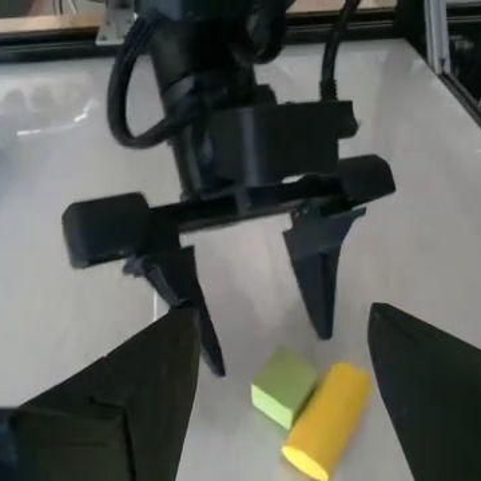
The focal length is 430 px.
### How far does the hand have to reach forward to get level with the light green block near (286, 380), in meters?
0.114 meters

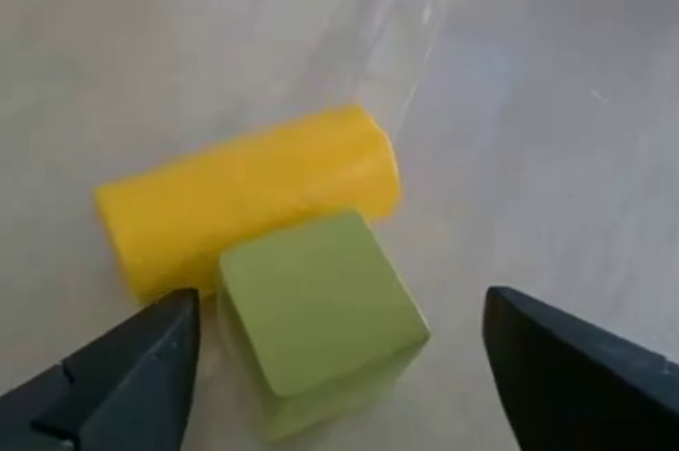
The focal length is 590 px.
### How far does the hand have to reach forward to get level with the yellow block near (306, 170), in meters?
0.019 meters

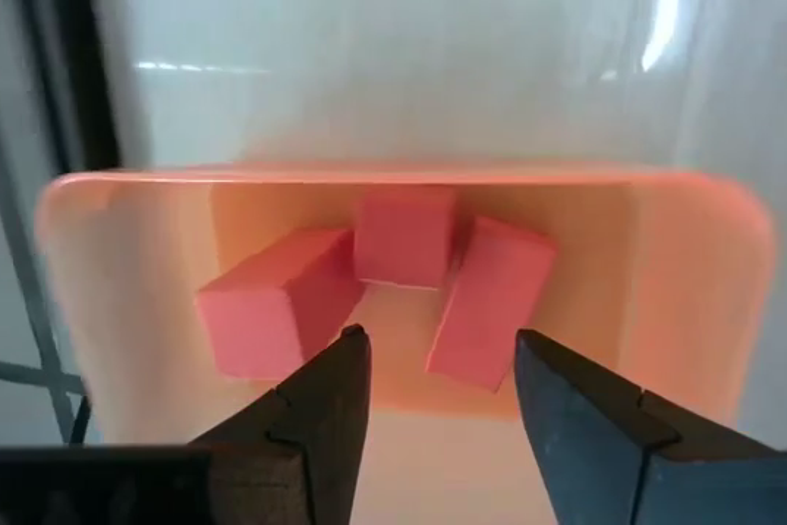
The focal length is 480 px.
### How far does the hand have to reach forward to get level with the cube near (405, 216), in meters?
0.046 meters

